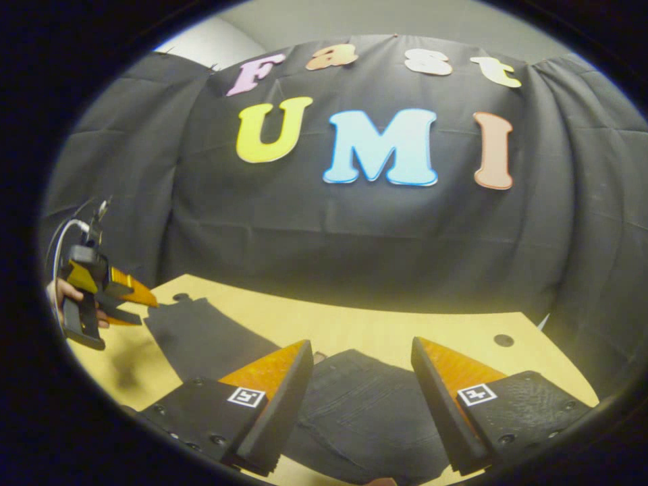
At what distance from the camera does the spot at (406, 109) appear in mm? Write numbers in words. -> five hundred forty-nine millimetres
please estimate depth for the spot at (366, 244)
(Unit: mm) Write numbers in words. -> six hundred seventy-four millimetres
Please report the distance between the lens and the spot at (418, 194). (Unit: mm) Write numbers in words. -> five hundred ninety-three millimetres
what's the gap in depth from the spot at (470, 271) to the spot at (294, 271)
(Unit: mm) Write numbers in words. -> two hundred millimetres
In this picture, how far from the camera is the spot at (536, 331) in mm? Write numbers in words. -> three hundred eleven millimetres
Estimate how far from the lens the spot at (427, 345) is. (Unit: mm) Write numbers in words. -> one hundred fifteen millimetres
